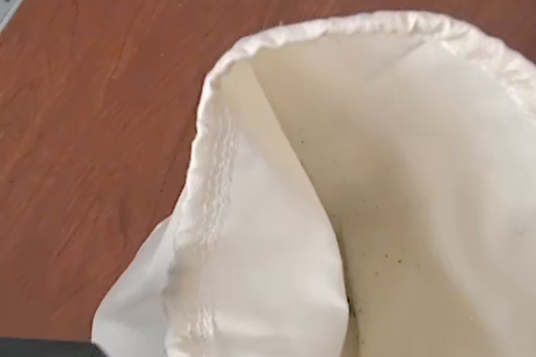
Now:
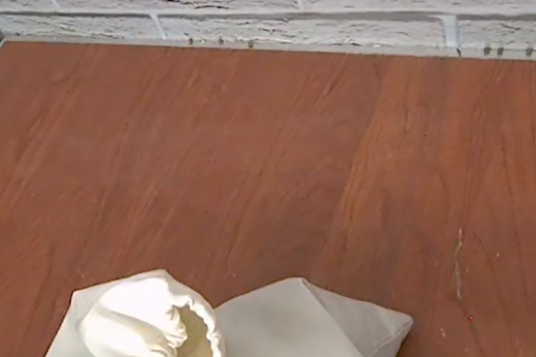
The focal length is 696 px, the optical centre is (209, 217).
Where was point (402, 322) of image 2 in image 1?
out of view
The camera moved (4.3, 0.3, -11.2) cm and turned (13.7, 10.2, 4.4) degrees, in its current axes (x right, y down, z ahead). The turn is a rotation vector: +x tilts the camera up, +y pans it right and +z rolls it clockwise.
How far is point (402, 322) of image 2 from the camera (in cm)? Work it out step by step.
Same point in image 1: out of view, so can't triangulate
Estimated depth ≈ 45.5 cm
